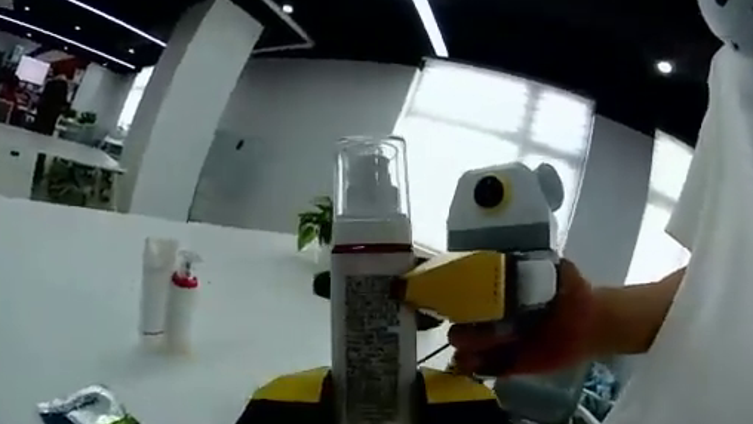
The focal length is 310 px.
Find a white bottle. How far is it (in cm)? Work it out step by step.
Location: (372, 340)
Edges: (331, 304), (405, 304)
Apparent size = 405 − 331 = 74 px
Actual size ≈ 2.4 cm
Depth = focal length × actual size ÷ apparent size = 310 × 2.4 ÷ 74 = 10.1 cm
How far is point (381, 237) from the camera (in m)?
0.099
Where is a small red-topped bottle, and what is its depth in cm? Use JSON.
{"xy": [183, 298], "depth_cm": 40.6}
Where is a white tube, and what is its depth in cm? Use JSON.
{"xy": [156, 286], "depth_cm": 36.9}
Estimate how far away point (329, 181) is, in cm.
300.5
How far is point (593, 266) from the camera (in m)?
2.137
